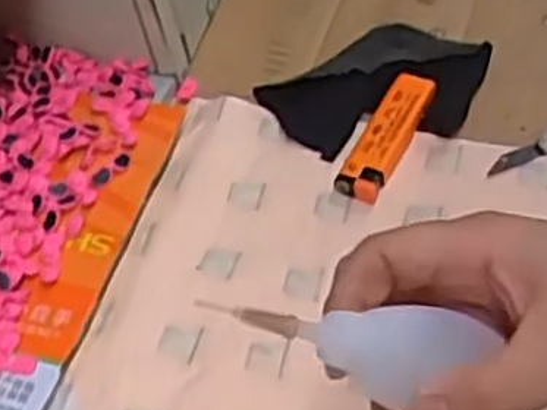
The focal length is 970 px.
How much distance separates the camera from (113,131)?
1.658 feet

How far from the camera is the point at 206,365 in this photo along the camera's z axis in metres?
0.435

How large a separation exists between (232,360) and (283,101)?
152 millimetres

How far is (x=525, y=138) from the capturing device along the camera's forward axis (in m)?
0.495

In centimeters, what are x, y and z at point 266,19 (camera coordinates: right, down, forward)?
(-0.4, -11.1, 57.2)

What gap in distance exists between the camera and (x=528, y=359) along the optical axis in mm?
277

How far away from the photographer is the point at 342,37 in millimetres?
553

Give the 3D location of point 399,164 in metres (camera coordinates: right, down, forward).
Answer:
(0.063, -0.020, 0.484)

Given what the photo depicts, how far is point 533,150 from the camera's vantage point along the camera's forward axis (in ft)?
1.588

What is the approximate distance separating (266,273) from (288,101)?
0.104m

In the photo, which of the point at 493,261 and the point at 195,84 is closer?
the point at 493,261

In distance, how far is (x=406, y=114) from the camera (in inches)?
19.64

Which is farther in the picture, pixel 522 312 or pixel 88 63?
pixel 88 63

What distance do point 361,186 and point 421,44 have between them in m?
0.100

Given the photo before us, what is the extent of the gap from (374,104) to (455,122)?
4.3 cm

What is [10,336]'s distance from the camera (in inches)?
17.25

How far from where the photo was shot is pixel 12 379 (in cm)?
42.7

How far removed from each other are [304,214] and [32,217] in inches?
5.23

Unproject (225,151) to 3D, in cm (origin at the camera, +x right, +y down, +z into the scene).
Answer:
(-2.5, -2.8, 50.4)

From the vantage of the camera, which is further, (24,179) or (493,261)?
(24,179)

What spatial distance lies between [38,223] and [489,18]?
0.902 ft
